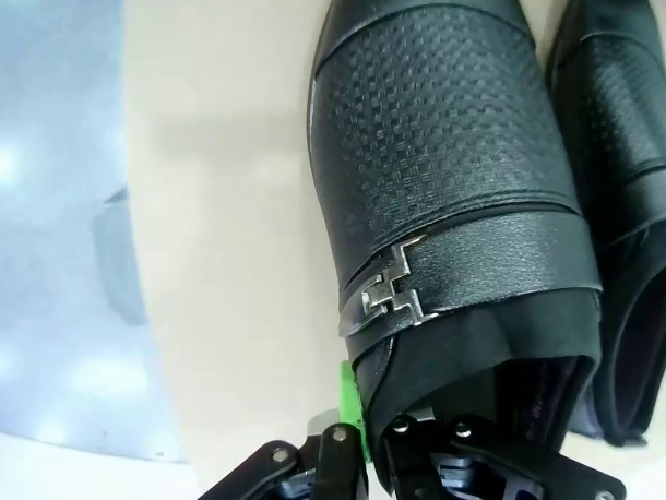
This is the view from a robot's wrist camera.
Q1. For this image, is the silver buckle near (389, 290) less than 160 millimeters away from the camera?
A1. yes

Q2. For this image, is the spot at (382, 464) less than 60 millimeters away from the camera?
A2. no

Q3. For this image, is the spot at (14, 304) less than 710 millimeters away from the camera?
A3. no

Q4. For this image, is the spot at (256, 429) less than 300 millimeters away from the camera?
A4. yes

Q5. For this image, is the spot at (431, 162) less than 60 millimeters away from the camera?
A5. no

